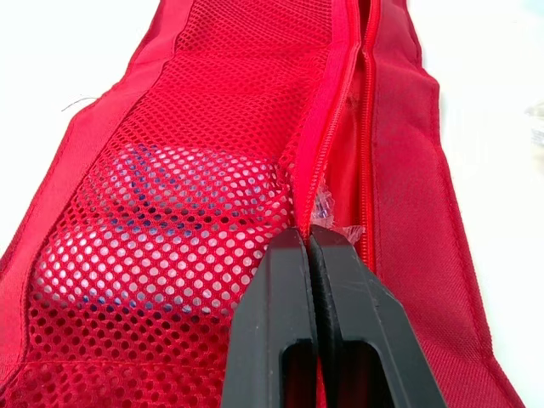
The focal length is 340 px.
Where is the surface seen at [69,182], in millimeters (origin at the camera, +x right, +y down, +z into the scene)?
(-82, -9, 133)

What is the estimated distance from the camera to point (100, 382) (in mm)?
92

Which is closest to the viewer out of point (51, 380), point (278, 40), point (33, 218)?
point (51, 380)

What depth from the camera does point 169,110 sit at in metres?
0.14

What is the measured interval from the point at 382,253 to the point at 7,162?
180 millimetres

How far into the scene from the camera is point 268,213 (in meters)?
0.11

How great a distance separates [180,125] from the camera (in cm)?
14.0

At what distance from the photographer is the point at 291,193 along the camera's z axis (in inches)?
4.52

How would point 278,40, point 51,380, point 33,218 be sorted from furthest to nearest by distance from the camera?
point 278,40
point 33,218
point 51,380

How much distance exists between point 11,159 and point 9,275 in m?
0.08

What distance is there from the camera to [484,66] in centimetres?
18.4

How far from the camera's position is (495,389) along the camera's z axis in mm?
100

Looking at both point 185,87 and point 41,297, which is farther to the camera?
point 185,87

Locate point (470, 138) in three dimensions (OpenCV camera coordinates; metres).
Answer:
(0.092, -0.031, 0.154)

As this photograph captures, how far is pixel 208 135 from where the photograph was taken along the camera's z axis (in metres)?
0.13

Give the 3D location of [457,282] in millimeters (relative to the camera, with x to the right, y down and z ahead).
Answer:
(65, 27, 117)

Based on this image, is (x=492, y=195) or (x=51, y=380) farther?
(x=492, y=195)

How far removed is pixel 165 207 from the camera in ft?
0.36

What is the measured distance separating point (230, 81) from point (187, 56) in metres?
0.03

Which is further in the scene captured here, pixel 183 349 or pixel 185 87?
pixel 185 87

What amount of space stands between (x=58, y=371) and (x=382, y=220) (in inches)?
4.59

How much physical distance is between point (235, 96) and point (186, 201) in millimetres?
63

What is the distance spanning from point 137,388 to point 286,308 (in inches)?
2.28
